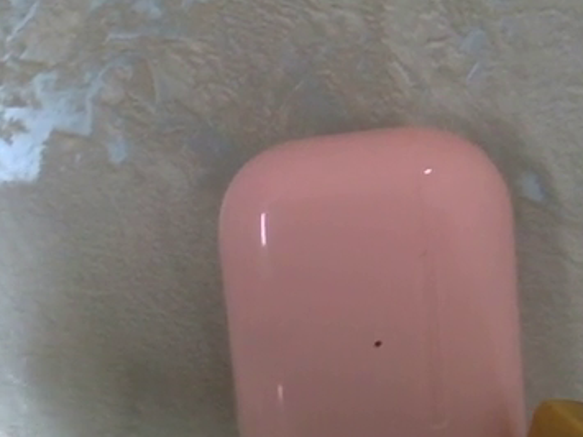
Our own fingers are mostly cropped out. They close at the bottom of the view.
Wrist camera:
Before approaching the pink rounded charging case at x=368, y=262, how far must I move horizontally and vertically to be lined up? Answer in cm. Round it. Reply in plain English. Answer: Approximately 2 cm right and 2 cm up.
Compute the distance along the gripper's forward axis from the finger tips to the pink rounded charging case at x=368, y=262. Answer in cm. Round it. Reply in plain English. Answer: 1 cm from the fingertips.
